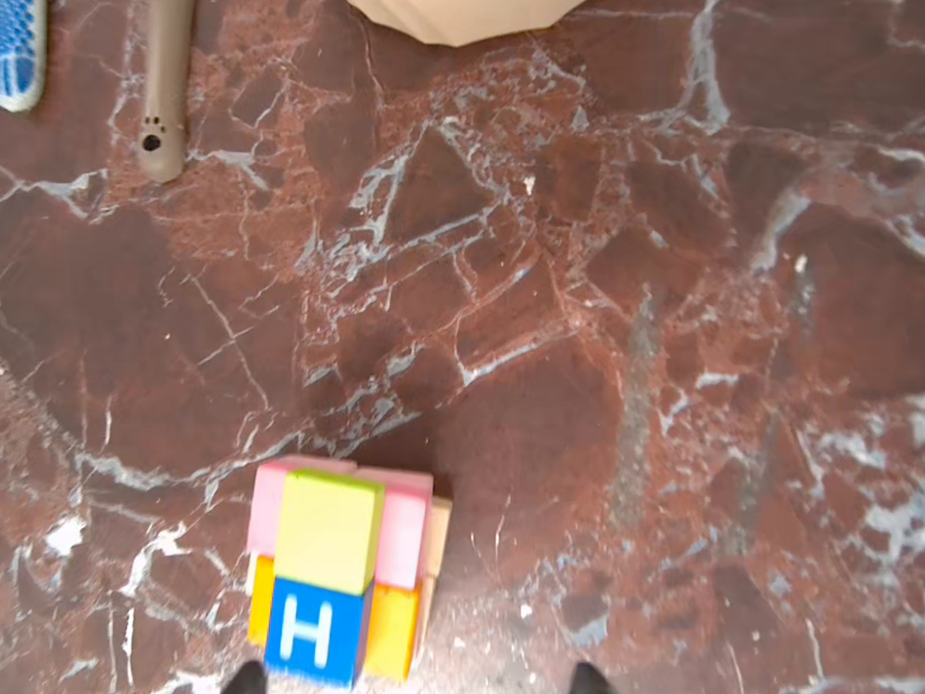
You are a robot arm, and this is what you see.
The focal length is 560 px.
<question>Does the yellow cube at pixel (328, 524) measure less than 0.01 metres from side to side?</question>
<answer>no</answer>
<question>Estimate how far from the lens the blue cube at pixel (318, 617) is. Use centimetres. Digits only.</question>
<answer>17.4</answer>
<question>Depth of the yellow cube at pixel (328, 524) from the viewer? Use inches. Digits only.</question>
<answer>6.8</answer>
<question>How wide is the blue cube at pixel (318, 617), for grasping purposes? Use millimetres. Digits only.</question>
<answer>31</answer>
